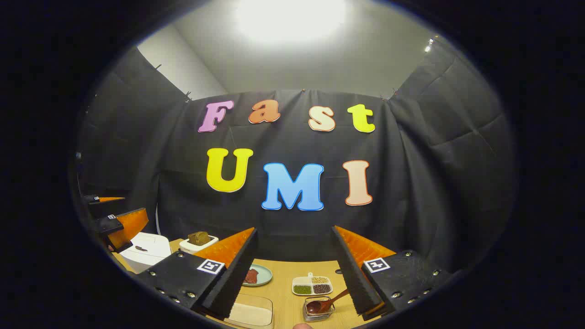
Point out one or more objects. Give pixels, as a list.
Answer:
- small clear holder (311, 317)

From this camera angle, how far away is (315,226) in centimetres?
74.2

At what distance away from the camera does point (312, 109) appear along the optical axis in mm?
1008

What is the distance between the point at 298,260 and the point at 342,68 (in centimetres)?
213.7

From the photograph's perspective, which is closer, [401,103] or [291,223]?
[291,223]

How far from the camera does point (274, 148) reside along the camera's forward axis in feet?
2.902

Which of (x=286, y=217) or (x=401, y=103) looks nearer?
(x=286, y=217)

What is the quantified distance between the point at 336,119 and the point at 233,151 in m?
0.746

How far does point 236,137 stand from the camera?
35.34 inches

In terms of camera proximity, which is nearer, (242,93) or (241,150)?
(241,150)

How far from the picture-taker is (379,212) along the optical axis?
2.422 ft

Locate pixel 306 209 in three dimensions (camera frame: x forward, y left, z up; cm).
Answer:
(77.0, -6.9, -27.1)

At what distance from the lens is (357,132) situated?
0.953 m

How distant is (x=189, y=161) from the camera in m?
0.826

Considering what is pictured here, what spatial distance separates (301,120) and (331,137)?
0.796ft

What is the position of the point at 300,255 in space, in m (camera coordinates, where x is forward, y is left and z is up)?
(0.684, -0.040, -0.569)

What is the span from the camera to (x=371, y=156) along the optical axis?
87.6 cm

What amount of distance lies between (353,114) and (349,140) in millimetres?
287
